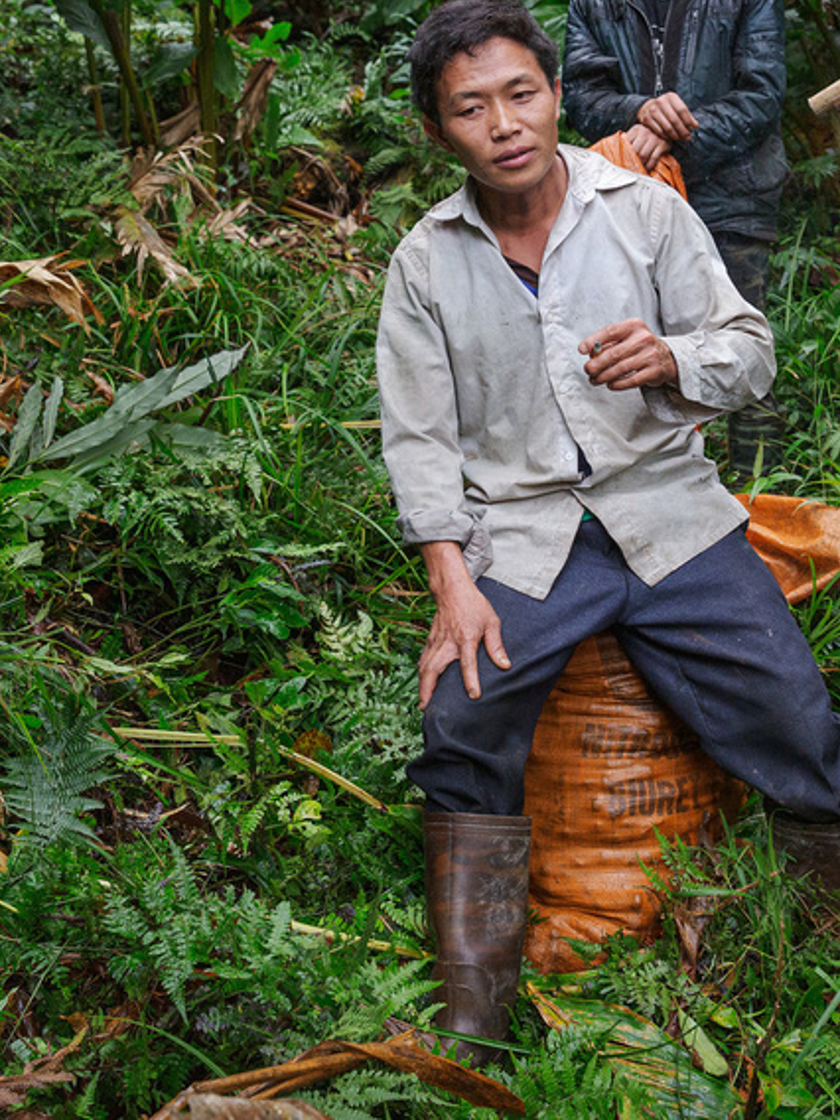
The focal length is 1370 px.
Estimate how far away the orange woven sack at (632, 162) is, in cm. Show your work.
Edge pixels: (590, 146), (688, 195)
Physical span ≈ 30.1 cm
Span in pixels = sqrt((688 - 590)^2 + (195 - 146)^2) = 110 px
Depth = focal length * physical span / span in pixels = 1370 * 30.1 / 110 = 374.9 cm
